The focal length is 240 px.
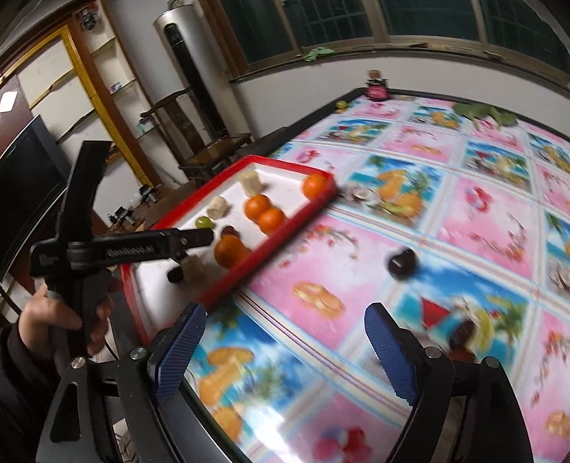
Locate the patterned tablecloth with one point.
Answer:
(487,223)

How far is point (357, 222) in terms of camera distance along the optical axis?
0.858ft

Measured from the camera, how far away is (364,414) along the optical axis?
124 millimetres

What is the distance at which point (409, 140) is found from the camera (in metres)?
0.356

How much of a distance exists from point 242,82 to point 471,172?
2074mm

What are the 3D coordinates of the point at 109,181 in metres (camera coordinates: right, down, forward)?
(-1.504, -0.451, 1.569)

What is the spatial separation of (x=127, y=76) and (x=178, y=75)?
46.8 centimetres

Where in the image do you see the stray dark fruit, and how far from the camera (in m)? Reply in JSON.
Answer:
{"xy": [402, 263], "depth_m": 0.183}

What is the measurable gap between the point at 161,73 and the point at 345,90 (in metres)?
1.504

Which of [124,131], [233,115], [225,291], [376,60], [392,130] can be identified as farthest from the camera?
[233,115]

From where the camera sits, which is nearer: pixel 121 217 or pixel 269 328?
pixel 269 328

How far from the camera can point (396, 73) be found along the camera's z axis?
1006 mm

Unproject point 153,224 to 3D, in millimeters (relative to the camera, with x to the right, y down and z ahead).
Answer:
(-699, -43, 1111)

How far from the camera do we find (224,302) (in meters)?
0.238

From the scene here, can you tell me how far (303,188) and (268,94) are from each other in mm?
1807

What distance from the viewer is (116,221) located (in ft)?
5.272

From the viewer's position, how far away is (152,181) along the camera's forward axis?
70.53 inches

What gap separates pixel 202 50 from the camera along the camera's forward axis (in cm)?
143.5

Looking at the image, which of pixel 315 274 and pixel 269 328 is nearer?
pixel 269 328
